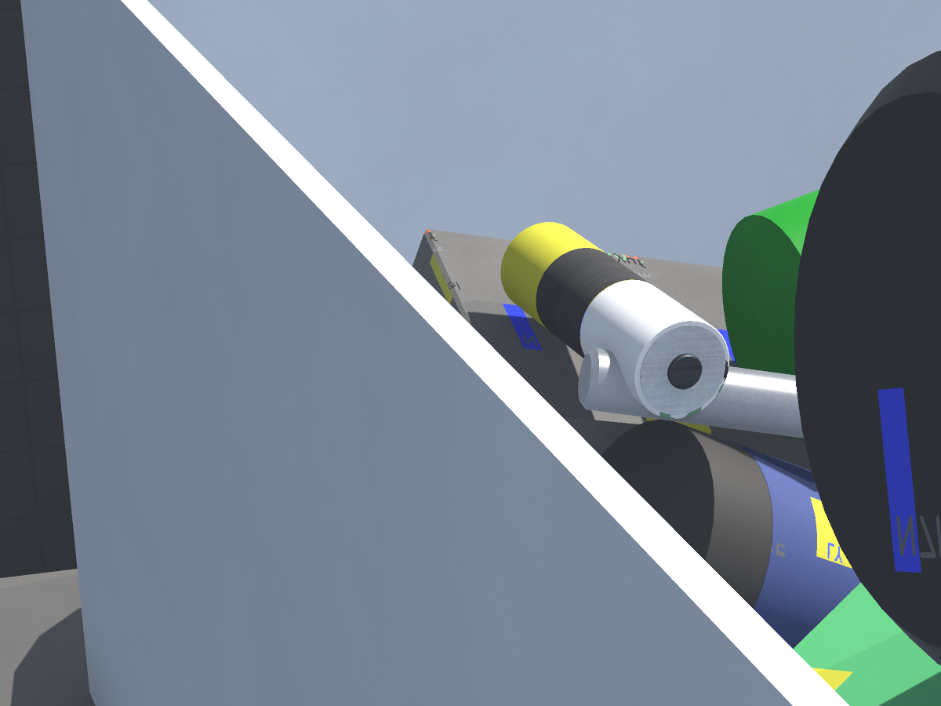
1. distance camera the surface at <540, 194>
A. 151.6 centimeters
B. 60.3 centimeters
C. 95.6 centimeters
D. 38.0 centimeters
B
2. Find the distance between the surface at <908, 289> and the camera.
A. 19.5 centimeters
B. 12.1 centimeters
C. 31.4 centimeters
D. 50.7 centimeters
C
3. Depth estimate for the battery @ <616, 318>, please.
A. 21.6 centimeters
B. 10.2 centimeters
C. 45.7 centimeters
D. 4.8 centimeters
C
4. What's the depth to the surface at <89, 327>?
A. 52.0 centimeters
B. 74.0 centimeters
A
